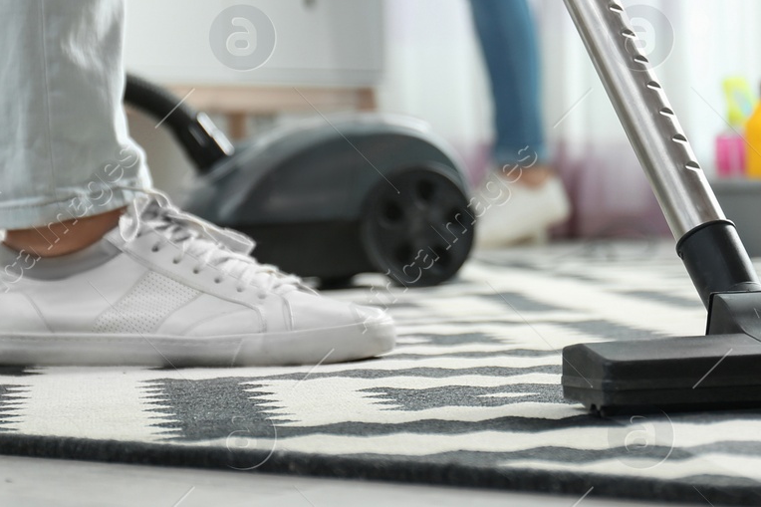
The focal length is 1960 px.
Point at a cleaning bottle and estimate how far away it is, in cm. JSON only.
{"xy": [734, 129], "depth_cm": 280.6}
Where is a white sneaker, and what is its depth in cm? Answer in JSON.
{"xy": [168, 302], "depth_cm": 140.4}
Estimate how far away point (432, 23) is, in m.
3.477
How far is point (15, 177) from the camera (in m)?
1.352
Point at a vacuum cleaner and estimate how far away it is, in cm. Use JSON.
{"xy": [328, 192], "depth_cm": 199.2}
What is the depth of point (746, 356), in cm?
113.5
